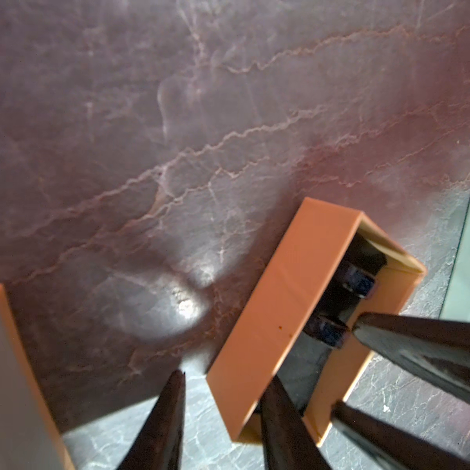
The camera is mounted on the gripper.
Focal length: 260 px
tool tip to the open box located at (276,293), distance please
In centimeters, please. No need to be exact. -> 4 cm
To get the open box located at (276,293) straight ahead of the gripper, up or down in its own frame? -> up
